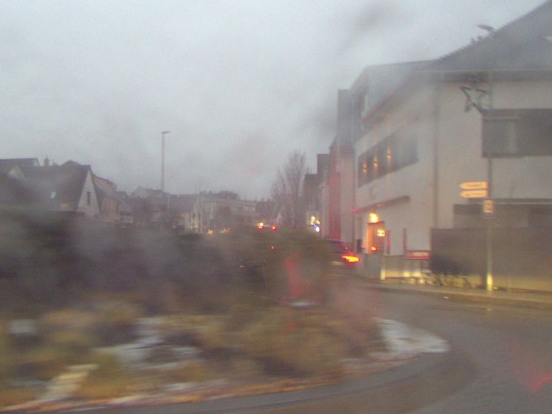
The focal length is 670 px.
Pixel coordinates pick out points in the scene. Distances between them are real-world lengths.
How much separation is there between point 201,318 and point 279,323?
2.53 feet

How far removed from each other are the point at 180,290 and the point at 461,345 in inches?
149

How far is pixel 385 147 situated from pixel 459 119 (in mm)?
6220

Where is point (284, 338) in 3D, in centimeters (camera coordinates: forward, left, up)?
(662, -6, -124)

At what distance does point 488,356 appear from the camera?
860cm

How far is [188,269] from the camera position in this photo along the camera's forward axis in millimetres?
9109

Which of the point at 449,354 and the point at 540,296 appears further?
the point at 540,296

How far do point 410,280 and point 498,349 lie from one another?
17137mm

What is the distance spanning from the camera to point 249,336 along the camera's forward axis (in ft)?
21.8

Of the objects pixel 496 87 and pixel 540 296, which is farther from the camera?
pixel 496 87

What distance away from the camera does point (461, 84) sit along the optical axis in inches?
1057

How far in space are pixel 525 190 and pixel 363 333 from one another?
69.2ft

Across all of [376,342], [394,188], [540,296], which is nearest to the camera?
[376,342]

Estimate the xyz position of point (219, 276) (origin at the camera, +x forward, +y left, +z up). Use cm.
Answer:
(803, 70, -81)

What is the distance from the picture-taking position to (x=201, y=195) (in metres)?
69.4

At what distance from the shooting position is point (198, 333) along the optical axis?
6.60m

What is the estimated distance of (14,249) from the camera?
4855mm

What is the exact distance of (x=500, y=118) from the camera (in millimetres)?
27083

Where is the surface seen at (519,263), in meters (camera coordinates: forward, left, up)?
(22.69, -7.35, -1.70)

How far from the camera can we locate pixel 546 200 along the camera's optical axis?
2672 centimetres

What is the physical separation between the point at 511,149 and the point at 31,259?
24.4 meters

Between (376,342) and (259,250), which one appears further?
(259,250)

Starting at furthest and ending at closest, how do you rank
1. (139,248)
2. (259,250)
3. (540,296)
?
(540,296), (259,250), (139,248)
